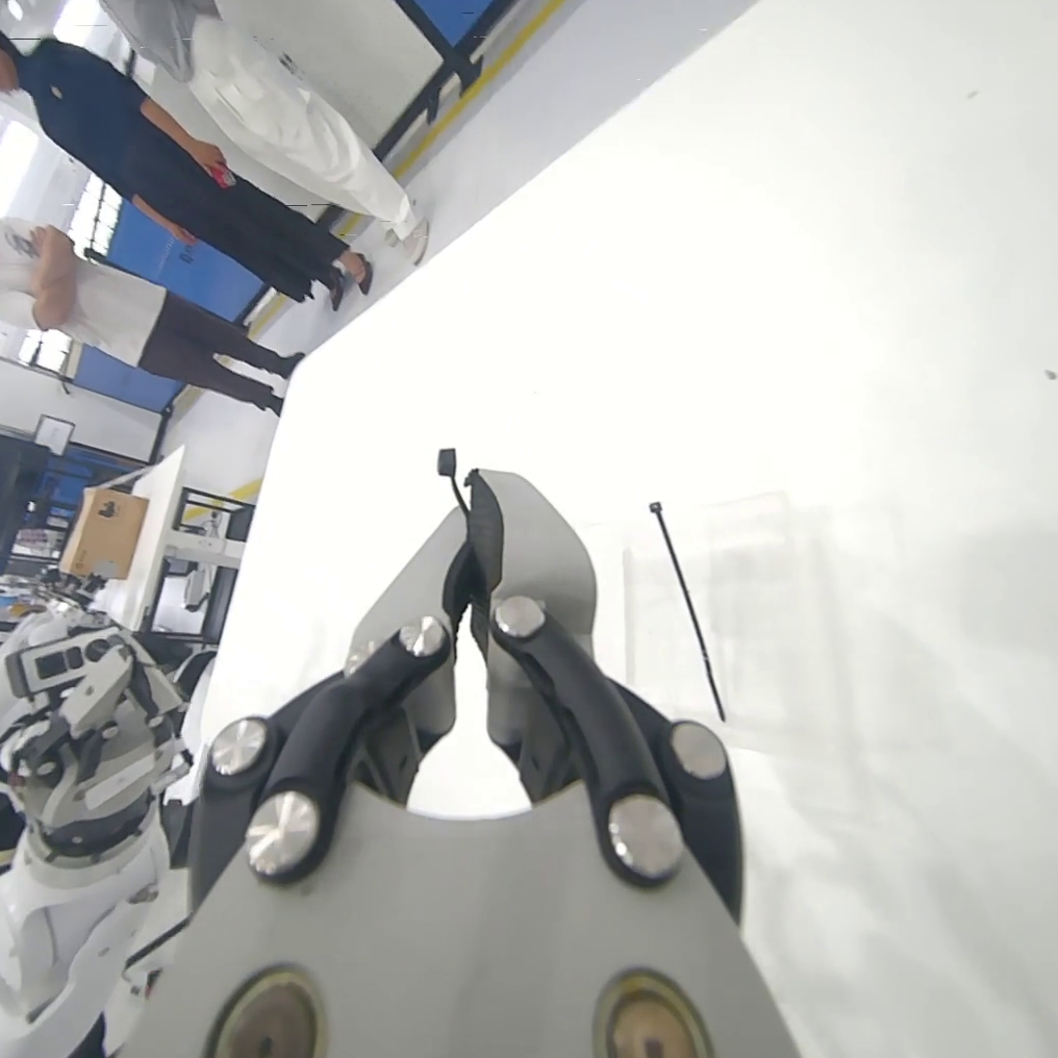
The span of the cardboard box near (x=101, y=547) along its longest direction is 0.9 feet.
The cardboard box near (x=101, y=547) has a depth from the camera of 5.0 feet.
